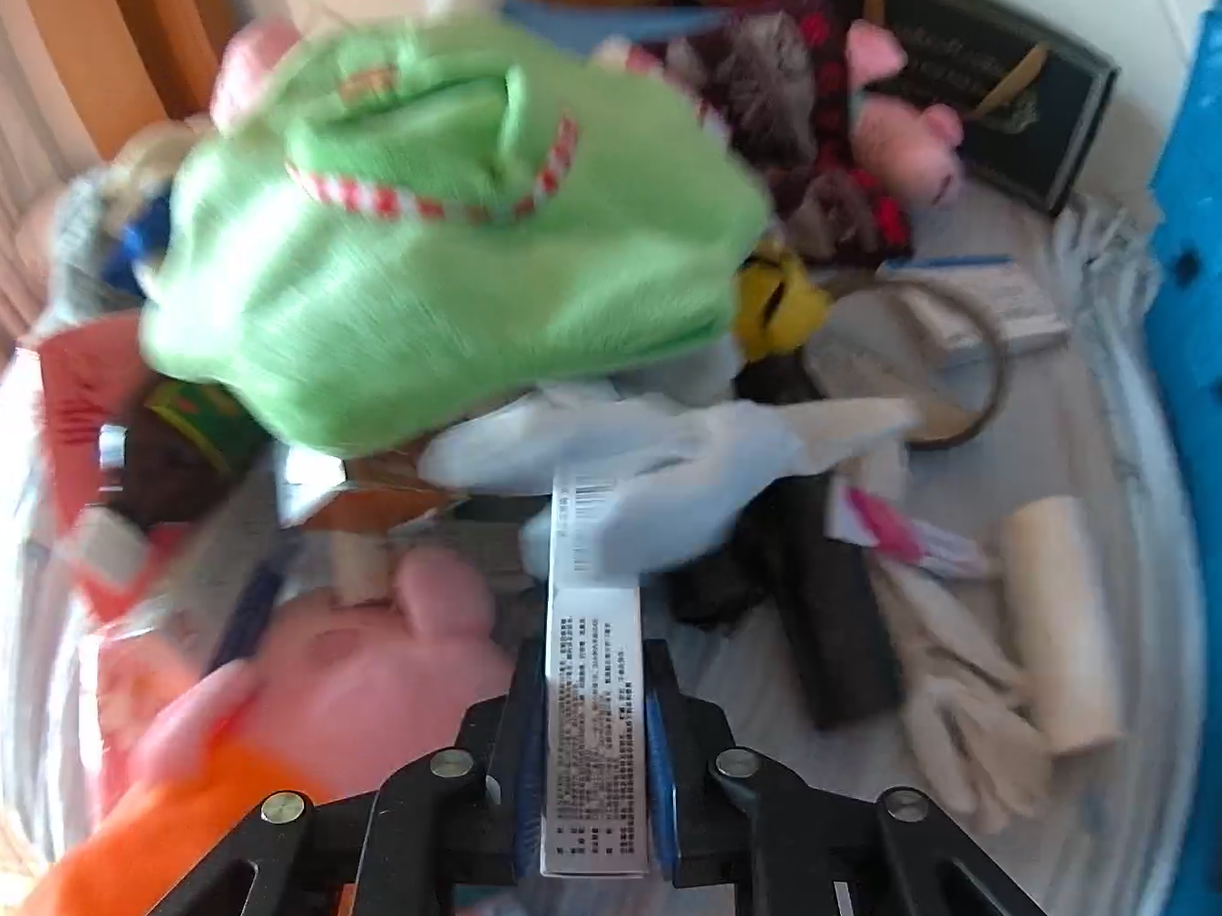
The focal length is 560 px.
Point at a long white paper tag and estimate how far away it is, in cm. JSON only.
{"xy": [591, 706], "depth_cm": 10.0}
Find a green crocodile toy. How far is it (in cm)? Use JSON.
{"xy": [442, 253], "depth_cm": 12.3}
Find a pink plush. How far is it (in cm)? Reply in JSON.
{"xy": [351, 670], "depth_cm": 13.1}
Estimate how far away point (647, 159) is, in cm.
15.2
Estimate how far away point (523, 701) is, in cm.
9.5
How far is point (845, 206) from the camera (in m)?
0.26
